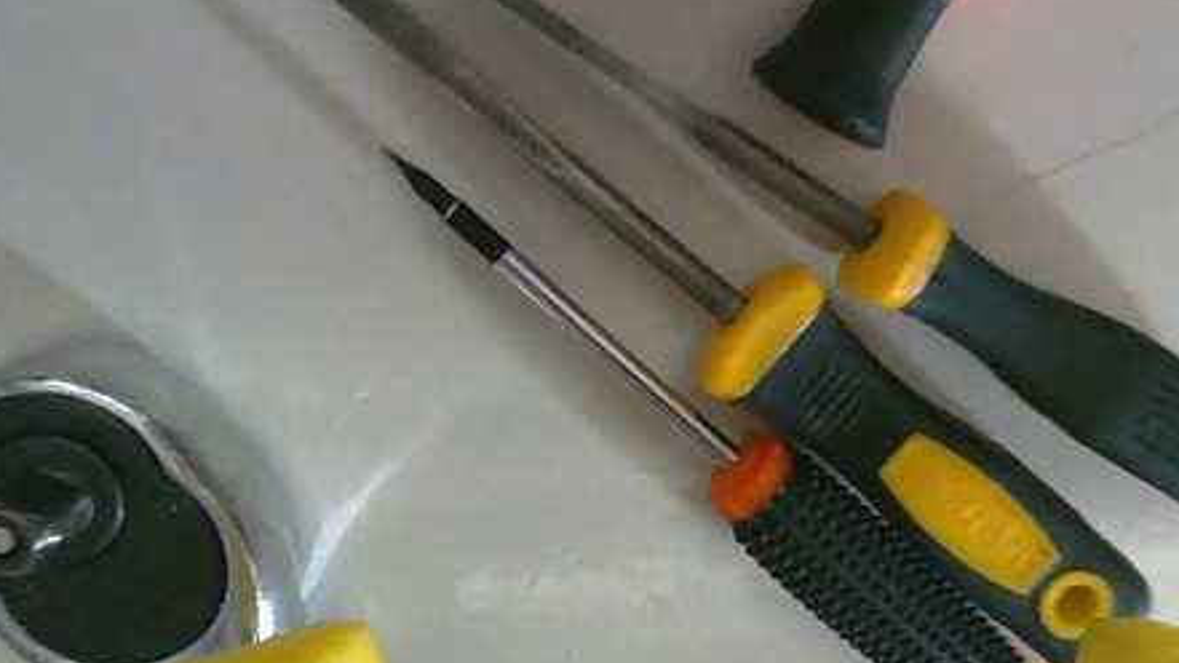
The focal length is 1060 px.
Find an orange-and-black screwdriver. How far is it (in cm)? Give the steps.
Position in the image: (822, 541)
Opposite edges: (717, 509), (782, 439)
Size in pixels = sqrt((782 - 717)^2 + (509 - 439)^2) = 96 px
Physical size ≈ 1.1 cm
Distance = focal length * physical size / size in pixels = 1060 * 1.1 / 96 = 12.1 cm
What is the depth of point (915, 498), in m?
0.114
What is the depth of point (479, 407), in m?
0.120
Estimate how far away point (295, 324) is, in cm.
11.5
